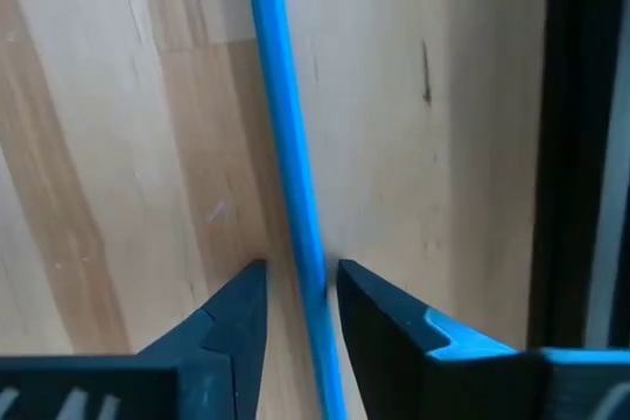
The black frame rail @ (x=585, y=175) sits 9.8 centimeters from the camera.
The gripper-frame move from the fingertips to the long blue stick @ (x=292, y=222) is 0.5 centimeters left, 1.7 centimeters up and 0.2 centimeters back.
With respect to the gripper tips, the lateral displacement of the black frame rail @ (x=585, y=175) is 7.1 centimeters right.
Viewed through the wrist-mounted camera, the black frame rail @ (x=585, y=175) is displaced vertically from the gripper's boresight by 3.0 centimeters up.
